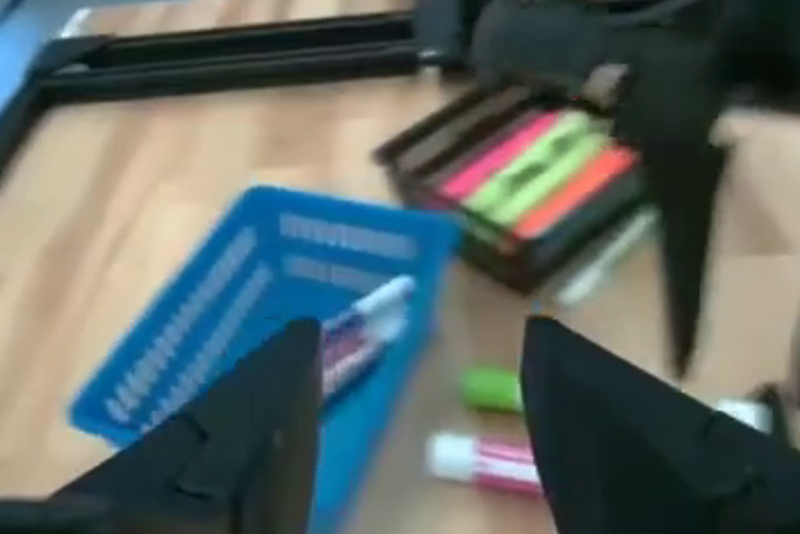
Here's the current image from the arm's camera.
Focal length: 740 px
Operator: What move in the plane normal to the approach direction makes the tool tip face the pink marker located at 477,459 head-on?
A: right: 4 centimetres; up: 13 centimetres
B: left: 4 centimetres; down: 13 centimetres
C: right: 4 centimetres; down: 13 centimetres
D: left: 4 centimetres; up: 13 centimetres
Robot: C
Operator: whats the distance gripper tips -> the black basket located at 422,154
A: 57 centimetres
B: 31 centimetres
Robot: B
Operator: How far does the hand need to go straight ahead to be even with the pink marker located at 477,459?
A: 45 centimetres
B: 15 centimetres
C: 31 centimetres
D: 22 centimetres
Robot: B
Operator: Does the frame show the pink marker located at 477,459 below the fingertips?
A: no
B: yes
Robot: B
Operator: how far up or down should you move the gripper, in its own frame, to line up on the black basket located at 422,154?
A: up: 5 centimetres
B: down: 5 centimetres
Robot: B
